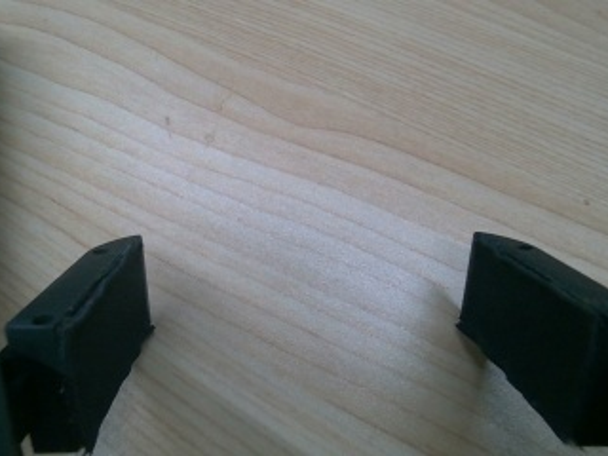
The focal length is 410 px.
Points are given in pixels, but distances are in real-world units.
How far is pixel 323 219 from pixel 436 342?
0.143 ft

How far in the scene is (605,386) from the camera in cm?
6.4

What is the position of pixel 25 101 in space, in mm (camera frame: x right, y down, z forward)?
(-95, -43, 134)

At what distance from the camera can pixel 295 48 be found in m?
0.15

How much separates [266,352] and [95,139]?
87 mm

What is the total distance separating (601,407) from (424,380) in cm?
3.9

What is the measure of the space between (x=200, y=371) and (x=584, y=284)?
0.260 ft

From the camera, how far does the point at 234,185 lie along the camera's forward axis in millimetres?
123

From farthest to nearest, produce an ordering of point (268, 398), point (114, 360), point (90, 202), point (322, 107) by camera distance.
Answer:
point (322, 107) > point (90, 202) > point (268, 398) > point (114, 360)

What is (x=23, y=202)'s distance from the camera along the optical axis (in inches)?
4.54

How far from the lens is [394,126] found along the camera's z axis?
0.454ft

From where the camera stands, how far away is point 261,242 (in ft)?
0.38

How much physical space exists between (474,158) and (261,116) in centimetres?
6.9

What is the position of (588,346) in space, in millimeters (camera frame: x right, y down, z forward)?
(42, 17, 64)

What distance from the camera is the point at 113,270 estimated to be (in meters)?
0.07

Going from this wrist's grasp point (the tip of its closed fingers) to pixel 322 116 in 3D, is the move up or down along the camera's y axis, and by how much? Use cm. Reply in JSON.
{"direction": "up", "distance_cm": 4.3}

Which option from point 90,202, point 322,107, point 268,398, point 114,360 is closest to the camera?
point 114,360

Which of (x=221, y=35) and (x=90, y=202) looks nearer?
(x=90, y=202)

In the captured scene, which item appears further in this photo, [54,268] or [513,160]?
[513,160]

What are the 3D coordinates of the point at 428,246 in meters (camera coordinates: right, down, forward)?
(0.034, 0.005, 0.118)

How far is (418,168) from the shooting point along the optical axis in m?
0.13

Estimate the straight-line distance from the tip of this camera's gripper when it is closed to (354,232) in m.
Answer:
0.02

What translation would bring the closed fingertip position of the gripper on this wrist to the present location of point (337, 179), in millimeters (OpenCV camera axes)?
(10, -21, 14)

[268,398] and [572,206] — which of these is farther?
[572,206]

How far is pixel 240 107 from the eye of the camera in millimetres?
138

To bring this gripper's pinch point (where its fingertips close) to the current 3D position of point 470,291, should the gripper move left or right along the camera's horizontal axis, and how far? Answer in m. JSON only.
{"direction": "right", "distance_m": 0.036}
